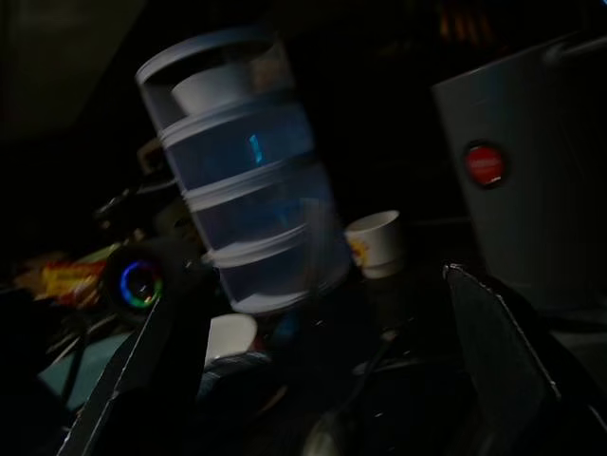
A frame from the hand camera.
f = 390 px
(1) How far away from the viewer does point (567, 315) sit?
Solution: 14.1 inches.
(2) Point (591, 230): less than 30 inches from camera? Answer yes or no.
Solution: yes
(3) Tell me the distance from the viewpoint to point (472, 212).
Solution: 15.0 inches from the camera.
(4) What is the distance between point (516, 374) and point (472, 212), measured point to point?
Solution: Looks like 13.3 inches.
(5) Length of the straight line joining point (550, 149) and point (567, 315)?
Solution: Estimated: 6.5 inches.
